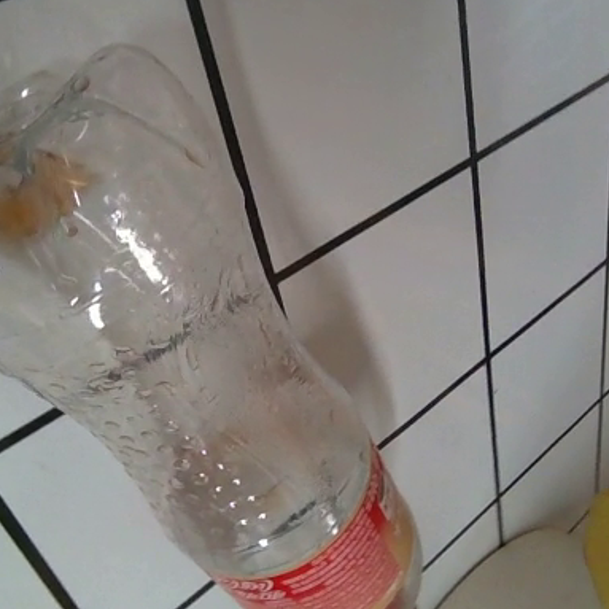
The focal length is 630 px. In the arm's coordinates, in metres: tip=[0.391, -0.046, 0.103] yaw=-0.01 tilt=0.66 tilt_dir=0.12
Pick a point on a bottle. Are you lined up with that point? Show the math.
Bottle: pixel (77, 240)
Where the gripper would land if lowered vertically: (55, 315)
Gap right in the picture: about -0.011 m, ignoring height (the point only appears right of the landing spot because of the viewpoint)
Gap up in the picture: about 0.035 m
Picture right, in the arm's axes = (cos(yaw), sin(yaw)) = (cos(-0.01), sin(-0.01)) = (1.000, -0.010)
Picture up, in the arm's axes = (-sin(yaw), cos(yaw)) = (0.010, 1.000)
Move = gap right * picture right + gap up * picture up = -0.011 * (1.000, -0.010) + 0.035 * (0.010, 1.000) = (-0.011, 0.035) m
New position = tip + move = (0.391, -0.046) + (-0.011, 0.035) = (0.380, -0.011) m
Length of the move = sqrt((-0.011)^2 + 0.035^2) = 0.037 m
Lined up (within 0.02 m)? 0.037 >= 0.02, so no
